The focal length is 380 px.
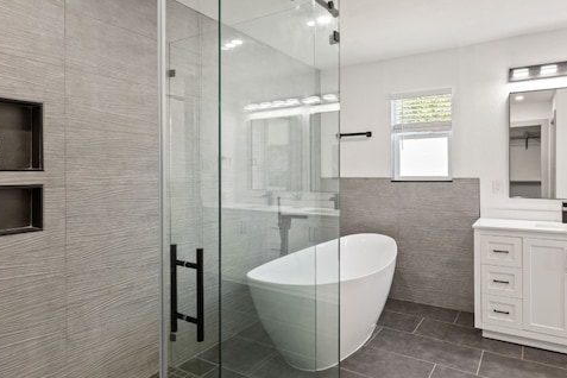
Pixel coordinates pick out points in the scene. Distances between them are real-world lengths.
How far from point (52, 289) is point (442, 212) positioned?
10.5 ft

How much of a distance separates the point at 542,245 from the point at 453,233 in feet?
3.01

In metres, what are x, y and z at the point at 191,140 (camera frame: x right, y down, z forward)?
(-0.27, -0.15, 1.16)

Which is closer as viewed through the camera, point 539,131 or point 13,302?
point 13,302

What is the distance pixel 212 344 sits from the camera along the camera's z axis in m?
1.19

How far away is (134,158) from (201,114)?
57.9 inches

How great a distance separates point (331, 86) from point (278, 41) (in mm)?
559

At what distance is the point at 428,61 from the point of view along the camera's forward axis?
3726 mm

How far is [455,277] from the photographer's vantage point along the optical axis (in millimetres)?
3612

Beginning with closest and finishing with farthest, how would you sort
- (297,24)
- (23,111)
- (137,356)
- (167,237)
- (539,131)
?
(167,237) < (297,24) < (23,111) < (137,356) < (539,131)

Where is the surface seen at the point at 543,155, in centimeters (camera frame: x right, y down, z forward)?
(227, -30, 315)

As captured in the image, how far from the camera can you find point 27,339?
1.98 meters

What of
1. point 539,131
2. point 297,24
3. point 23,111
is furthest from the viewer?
point 539,131

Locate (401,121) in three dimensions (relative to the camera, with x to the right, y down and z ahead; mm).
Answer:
(1266, -720, 3958)

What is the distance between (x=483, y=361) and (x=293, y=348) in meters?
1.75

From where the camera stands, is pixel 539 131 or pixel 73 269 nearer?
pixel 73 269

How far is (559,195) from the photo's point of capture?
3.09m

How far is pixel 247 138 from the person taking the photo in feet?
4.35

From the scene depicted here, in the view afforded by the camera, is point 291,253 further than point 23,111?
No

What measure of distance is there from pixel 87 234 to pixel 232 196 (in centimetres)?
136

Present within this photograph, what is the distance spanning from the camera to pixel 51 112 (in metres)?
2.05

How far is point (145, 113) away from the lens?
8.25 feet

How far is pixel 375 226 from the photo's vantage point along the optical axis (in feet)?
13.4
